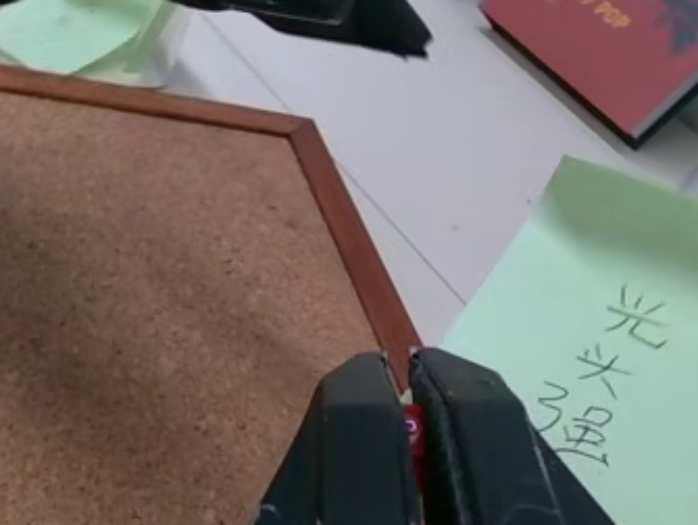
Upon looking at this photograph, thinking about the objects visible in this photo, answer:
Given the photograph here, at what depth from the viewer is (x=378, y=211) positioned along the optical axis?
1.275ft

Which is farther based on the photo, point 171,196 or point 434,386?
point 171,196

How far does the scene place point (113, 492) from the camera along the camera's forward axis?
211 mm

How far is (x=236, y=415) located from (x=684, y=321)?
5.37 inches

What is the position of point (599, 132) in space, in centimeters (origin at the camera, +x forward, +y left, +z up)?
(58.7, -17.5, 9.1)

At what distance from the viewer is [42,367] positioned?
0.23 meters

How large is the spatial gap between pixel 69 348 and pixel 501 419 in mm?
193

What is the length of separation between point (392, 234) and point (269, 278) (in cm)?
8.9

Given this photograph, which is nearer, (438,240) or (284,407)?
(284,407)

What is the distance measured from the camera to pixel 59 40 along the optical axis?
370 millimetres

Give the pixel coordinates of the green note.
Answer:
(657,386)

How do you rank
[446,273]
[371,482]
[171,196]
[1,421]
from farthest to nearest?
[446,273] → [171,196] → [1,421] → [371,482]

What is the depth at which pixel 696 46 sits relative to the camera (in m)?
0.57

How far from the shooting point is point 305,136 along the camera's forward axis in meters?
0.40

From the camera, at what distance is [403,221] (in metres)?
0.39

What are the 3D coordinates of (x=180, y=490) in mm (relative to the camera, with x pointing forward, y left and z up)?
(219, 46, -62)

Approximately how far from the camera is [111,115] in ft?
1.13

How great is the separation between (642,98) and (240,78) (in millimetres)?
294
